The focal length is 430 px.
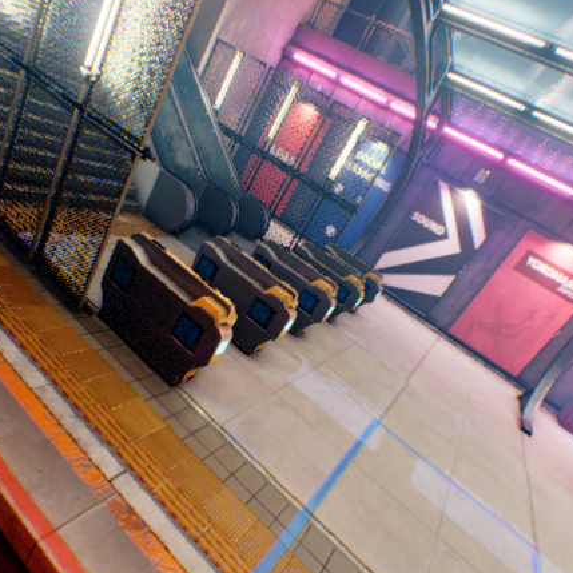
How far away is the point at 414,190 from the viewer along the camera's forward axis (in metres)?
16.3

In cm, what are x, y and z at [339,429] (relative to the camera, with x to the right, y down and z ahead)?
(85, 234, 693)

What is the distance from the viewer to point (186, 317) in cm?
550

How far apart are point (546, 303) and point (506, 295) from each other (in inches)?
46.2

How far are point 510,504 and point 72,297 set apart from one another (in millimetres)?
8225

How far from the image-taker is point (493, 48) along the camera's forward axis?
33.4m

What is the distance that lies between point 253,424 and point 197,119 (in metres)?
11.8

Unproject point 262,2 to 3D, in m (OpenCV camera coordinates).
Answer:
(-0.91, -10.05, 15.66)

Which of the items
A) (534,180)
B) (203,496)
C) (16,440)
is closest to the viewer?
(16,440)

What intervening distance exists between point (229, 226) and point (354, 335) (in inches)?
181

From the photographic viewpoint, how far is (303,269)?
30.3 ft

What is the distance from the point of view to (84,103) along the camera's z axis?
555 centimetres

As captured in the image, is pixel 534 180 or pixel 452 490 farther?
pixel 534 180

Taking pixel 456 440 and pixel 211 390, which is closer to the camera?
pixel 211 390

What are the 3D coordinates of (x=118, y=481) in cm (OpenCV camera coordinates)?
(-166, 192, 402)

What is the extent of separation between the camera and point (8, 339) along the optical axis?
15.9 ft

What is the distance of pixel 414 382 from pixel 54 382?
8.35 meters

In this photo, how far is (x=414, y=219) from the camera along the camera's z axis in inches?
640

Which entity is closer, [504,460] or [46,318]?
[46,318]

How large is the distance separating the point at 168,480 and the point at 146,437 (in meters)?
0.59

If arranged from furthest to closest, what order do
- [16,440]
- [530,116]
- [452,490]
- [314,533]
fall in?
[530,116] > [452,490] > [314,533] > [16,440]

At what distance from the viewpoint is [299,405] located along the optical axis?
6.93 m

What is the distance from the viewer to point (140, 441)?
459 cm
